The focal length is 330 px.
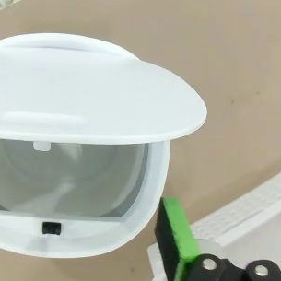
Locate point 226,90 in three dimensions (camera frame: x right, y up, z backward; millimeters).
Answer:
(91, 51, -343)

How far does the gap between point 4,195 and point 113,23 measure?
7.36 inches

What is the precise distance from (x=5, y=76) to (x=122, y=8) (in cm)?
22.2

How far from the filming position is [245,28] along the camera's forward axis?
0.34 m

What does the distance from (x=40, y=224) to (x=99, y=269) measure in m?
0.18

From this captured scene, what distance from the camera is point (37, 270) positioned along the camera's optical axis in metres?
0.34

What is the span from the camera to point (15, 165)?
303 mm

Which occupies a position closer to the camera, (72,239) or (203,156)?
(72,239)

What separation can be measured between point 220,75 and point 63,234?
230 millimetres

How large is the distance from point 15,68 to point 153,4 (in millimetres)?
226

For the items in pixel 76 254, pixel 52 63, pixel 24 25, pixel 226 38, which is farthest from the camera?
pixel 226 38

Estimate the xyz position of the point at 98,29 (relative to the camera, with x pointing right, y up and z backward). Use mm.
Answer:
(-39, 106, -308)

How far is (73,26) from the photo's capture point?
0.30 m

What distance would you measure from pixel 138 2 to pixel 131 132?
0.845ft

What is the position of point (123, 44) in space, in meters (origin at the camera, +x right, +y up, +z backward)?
(-0.015, 0.093, -0.316)

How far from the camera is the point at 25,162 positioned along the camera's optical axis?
30.7cm

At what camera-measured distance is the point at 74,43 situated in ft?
0.57

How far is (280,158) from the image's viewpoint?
0.37 meters

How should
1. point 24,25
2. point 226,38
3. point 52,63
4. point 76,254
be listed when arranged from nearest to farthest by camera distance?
point 52,63 → point 76,254 → point 24,25 → point 226,38

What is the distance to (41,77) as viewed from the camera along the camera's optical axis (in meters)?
0.12

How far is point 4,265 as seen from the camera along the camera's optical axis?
0.33 metres

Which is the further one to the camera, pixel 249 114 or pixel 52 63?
pixel 249 114

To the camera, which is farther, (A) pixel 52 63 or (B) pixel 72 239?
(B) pixel 72 239
